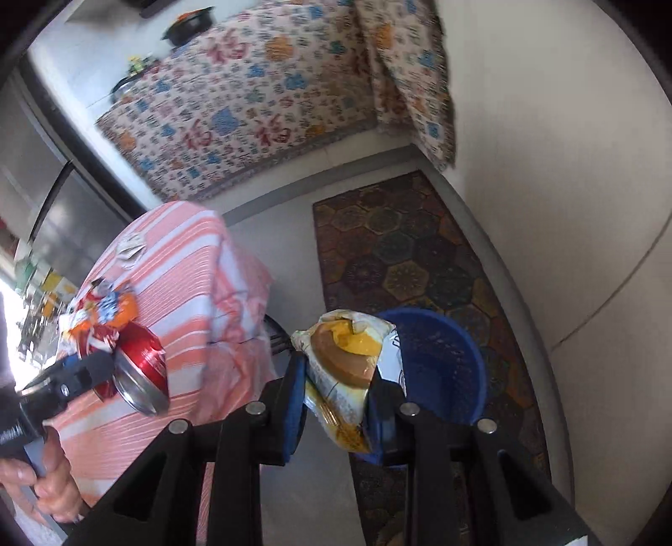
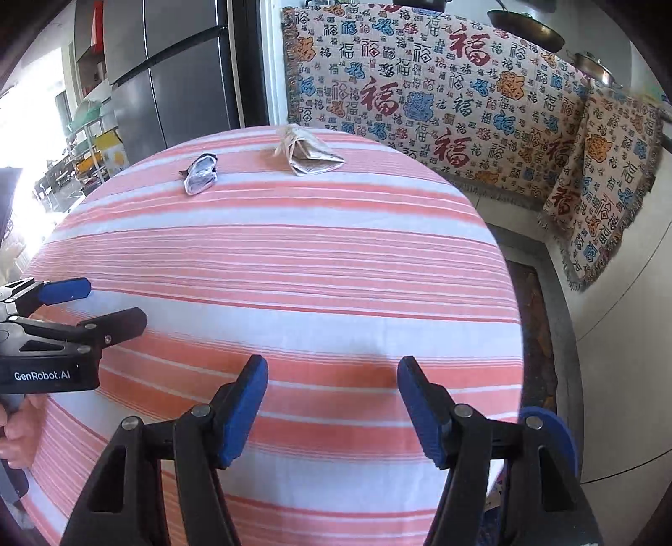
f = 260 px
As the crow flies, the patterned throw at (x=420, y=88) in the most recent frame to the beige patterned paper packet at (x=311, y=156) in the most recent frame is 621 millimeters.
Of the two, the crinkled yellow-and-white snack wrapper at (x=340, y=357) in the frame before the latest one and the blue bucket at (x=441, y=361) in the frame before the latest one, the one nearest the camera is the crinkled yellow-and-white snack wrapper.
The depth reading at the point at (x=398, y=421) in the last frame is 122 millimeters.
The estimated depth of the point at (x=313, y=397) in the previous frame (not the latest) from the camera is 106 millimeters.
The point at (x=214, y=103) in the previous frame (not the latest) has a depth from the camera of 637 millimeters.
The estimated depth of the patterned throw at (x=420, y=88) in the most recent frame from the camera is 566 millimeters.
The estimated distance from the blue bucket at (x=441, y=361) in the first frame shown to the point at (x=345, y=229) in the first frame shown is 581 millimeters.
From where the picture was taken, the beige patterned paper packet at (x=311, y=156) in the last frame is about 257 millimeters away.
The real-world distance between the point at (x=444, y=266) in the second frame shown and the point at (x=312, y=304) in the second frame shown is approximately 109 millimeters.
